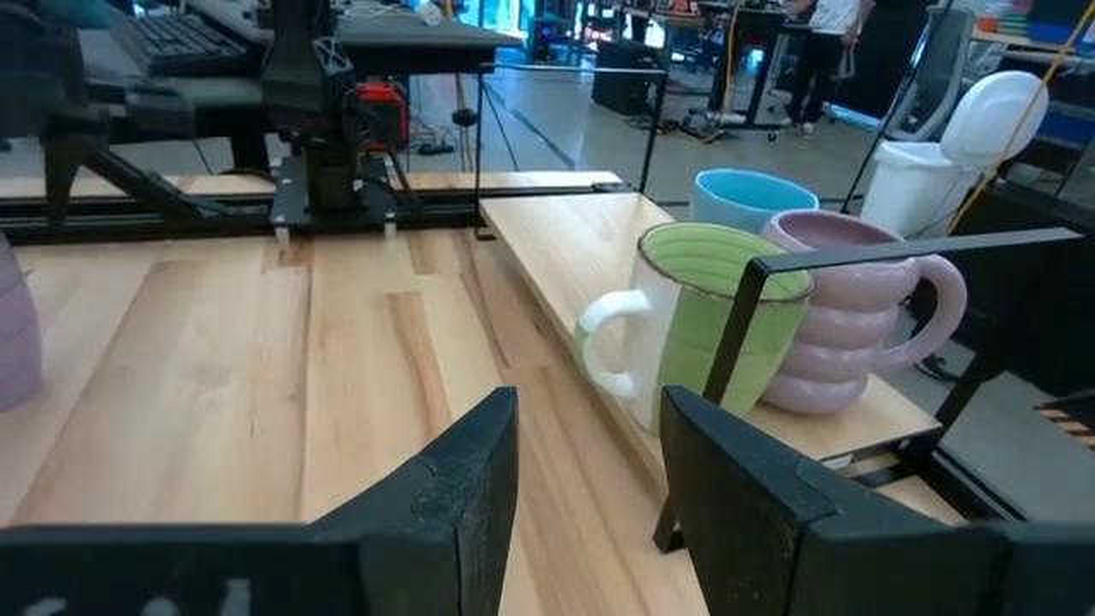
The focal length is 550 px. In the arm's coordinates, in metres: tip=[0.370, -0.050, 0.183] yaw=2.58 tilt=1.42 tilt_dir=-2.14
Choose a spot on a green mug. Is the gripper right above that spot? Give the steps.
Green mug: pixel (693, 254)
Spot straight below the gripper: below the picture
Gap right in the picture ≈ 0.075 m
Gap up in the picture ≈ 0.195 m
Picture right, in the arm's axes = (cos(yaw), sin(yaw)) = (cos(2.58), sin(2.58)) = (-0.846, 0.533)
Picture up, in the arm's axes = (-sin(yaw), cos(yaw)) = (-0.533, -0.846)
Move = gap right × picture right + gap up × picture up = 0.075 × (-0.846, 0.533) + 0.195 × (-0.533, -0.846) = (-0.167, -0.125) m
New position = tip + move = (0.370, -0.050) + (-0.167, -0.125) = (0.203, -0.175) m
Distance to move = √((-0.167)² + (-0.125)²) = 0.209 m
Lined up (within 0.02 m)? 0.209 ≥ 0.02, so no
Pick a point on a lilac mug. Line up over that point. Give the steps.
Lilac mug: pixel (861, 291)
Spot straight below the gripper: below the picture
Gap right in the picture ≈ 0.161 m
Gap up in the picture ≈ 0.172 m
Picture right, in the arm's axes = (cos(yaw), sin(yaw)) = (cos(2.58), sin(2.58)) = (-0.846, 0.533)
Picture up, in the arm's axes = (-sin(yaw), cos(yaw)) = (-0.533, -0.846)
Move = gap right × picture right + gap up × picture up = 0.161 × (-0.846, 0.533) + 0.172 × (-0.533, -0.846) = (-0.228, -0.060) m
New position = tip + move = (0.370, -0.050) + (-0.228, -0.060) = (0.142, -0.110) m
Distance to move = √((-0.228)² + (-0.060)²) = 0.236 m
Already lined up (within 0.02 m)? 0.236 ≥ 0.02, so no
